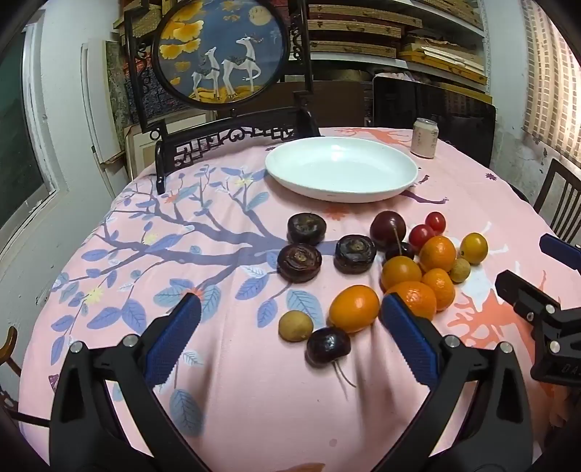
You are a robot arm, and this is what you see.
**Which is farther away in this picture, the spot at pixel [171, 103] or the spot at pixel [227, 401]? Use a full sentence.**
Between the spot at pixel [171, 103] and the spot at pixel [227, 401], the greater distance from the camera belongs to the spot at pixel [171, 103].

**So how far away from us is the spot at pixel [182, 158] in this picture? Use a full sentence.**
The spot at pixel [182, 158] sits 0.444 m from the camera.

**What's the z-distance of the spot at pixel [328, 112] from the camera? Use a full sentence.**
From the lens, the spot at pixel [328, 112] is about 1.095 m away.

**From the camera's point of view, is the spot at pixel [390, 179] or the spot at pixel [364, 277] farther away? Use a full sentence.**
Out of the spot at pixel [364, 277] and the spot at pixel [390, 179], the one further from the camera is the spot at pixel [390, 179].

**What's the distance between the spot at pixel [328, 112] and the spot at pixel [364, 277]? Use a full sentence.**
The Euclidean distance from the spot at pixel [328, 112] to the spot at pixel [364, 277] measures 1.138 m.

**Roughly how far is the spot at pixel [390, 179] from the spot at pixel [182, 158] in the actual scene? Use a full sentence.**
The distance from the spot at pixel [390, 179] to the spot at pixel [182, 158] is 0.432 m.

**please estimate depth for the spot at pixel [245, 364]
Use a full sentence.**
In this image, the depth of the spot at pixel [245, 364] is roughly 0.144 m.

